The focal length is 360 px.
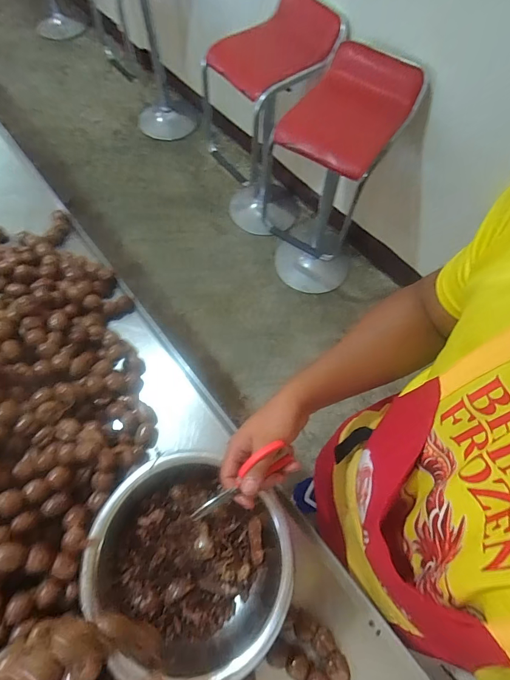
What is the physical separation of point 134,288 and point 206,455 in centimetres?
132.6

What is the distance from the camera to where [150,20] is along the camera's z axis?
6.168 ft

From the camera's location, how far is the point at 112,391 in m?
0.669

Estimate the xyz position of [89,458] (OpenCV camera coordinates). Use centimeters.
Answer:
(-25.5, 18.2, 55.4)

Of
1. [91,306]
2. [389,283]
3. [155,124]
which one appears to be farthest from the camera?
[155,124]

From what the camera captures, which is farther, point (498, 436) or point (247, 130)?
point (247, 130)

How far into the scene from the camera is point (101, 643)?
0.339 metres

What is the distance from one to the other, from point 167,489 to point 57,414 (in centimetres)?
21.8

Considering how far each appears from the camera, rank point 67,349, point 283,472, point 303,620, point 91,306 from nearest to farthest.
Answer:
point 283,472 < point 303,620 < point 67,349 < point 91,306

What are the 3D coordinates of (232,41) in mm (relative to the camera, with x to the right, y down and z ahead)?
(-90, -1181, 1421)

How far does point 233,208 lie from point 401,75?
3.473 ft

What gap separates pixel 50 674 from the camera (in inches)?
11.98

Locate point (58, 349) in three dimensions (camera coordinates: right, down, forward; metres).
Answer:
(-0.360, 0.017, 0.658)

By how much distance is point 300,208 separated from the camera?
80.50 inches

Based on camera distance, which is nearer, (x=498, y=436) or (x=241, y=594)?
(x=498, y=436)

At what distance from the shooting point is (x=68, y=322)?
0.703 m

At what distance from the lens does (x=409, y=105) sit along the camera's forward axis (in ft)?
4.026

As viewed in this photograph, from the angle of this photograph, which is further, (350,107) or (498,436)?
(350,107)

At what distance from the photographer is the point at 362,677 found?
0.561 metres

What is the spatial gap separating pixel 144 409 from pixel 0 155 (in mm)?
796

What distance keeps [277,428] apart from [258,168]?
169.5 centimetres

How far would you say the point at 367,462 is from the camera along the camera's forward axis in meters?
0.439

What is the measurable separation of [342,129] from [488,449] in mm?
1222
